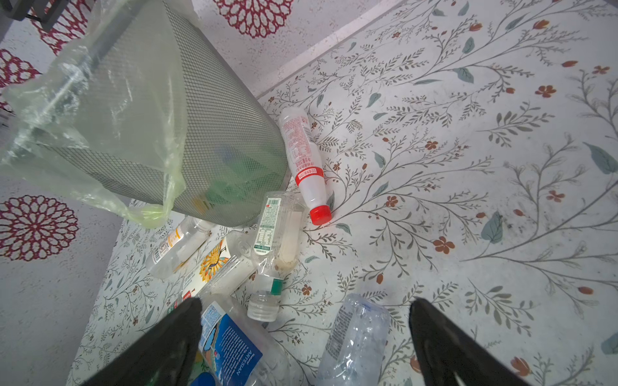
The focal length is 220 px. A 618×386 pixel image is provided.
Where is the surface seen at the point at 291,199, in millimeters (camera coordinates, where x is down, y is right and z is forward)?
(16, -23, 320)

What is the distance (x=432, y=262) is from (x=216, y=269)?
28.1 centimetres

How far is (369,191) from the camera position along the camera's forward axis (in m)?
0.312

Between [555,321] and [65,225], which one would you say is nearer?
[555,321]

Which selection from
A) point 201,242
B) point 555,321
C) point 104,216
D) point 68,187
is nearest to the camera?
point 555,321

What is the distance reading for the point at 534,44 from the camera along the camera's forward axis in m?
0.279

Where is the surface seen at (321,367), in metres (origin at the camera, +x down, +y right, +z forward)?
(0.163, 0.014, 0.209)

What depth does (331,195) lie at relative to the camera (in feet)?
1.125

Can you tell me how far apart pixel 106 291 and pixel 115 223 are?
24.4cm

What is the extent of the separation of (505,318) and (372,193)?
17.6 centimetres

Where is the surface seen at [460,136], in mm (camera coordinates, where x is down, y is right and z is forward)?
(-62, 198, 280)

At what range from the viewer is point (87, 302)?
0.624 meters

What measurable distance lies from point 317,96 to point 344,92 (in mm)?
63

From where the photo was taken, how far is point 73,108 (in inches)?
6.57

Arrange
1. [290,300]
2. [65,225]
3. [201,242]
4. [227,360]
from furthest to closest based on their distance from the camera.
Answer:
1. [65,225]
2. [201,242]
3. [290,300]
4. [227,360]

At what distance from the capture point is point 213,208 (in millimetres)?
330

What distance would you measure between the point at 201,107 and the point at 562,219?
38.1 centimetres

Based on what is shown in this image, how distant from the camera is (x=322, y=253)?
0.311m

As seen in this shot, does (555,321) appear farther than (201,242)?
No

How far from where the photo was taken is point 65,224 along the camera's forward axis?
2.097 ft

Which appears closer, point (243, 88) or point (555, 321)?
point (555, 321)

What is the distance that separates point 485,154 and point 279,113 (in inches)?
15.64

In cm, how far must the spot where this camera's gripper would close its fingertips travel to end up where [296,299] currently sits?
22.9

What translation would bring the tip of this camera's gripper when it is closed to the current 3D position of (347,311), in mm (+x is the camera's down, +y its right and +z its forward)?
(66, 42, 122)

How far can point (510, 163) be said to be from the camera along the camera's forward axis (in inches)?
9.48

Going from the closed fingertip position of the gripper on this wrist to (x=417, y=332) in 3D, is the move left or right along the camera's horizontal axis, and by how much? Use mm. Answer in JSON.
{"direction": "right", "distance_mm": 47}

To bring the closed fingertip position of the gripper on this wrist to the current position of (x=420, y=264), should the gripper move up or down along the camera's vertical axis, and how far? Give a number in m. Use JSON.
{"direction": "down", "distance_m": 0.031}
